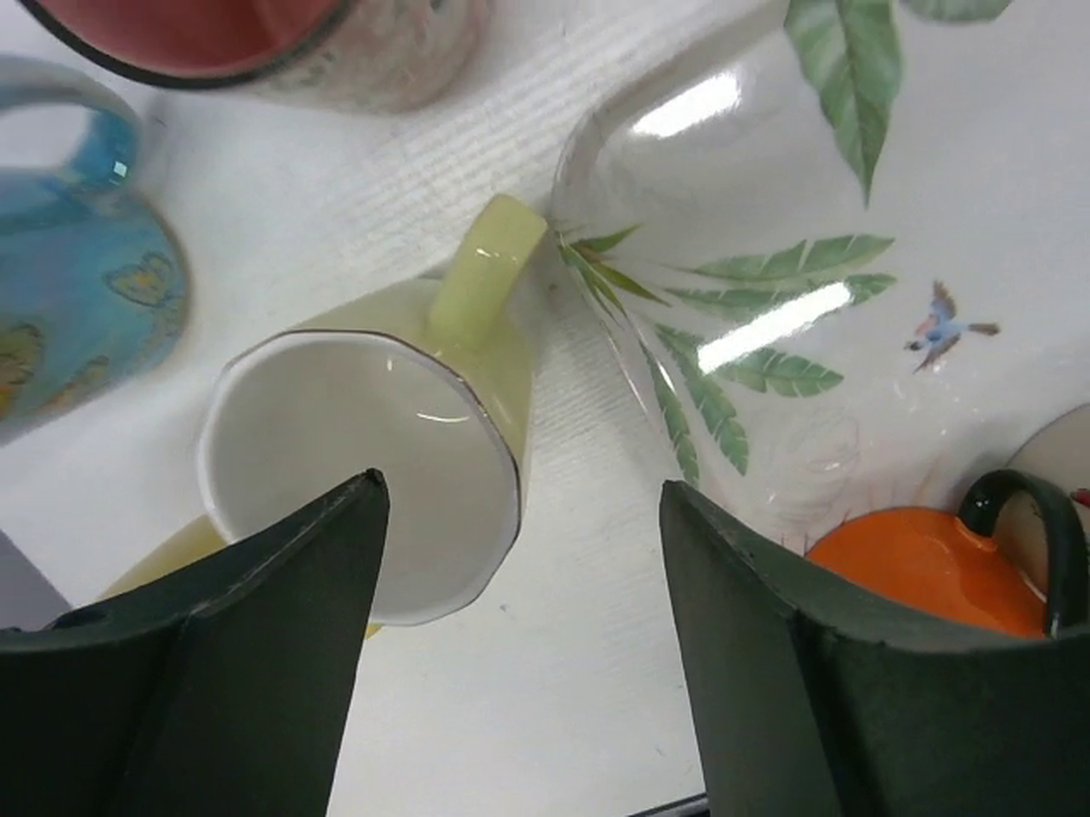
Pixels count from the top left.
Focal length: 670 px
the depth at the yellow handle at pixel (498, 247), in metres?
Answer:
Looks like 0.157 m.
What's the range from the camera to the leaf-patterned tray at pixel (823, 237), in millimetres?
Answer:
Close to 236 mm.
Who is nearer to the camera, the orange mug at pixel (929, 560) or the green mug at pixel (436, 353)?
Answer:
The green mug is in front.
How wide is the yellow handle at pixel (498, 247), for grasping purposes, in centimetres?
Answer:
1.5 cm wide.
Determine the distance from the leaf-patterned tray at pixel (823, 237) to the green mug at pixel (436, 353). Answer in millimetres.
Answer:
It comes to 156 mm.
